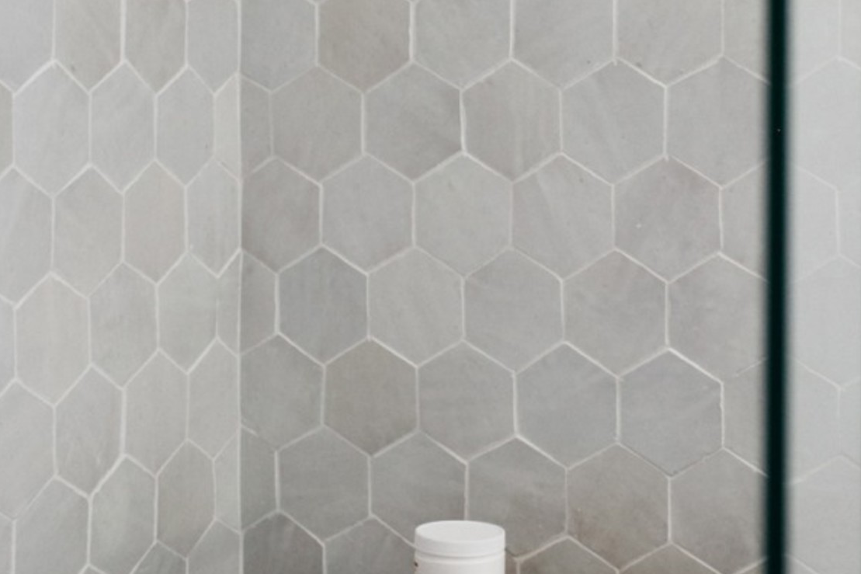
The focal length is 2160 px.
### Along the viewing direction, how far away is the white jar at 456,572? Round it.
About 1.69 meters.

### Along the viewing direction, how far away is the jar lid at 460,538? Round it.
About 1.71 meters.

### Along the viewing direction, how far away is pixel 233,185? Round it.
About 1.92 meters.

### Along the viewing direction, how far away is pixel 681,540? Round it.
About 1.83 meters.

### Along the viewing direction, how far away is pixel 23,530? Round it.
About 1.64 meters.

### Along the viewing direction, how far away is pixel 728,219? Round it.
About 1.80 meters.

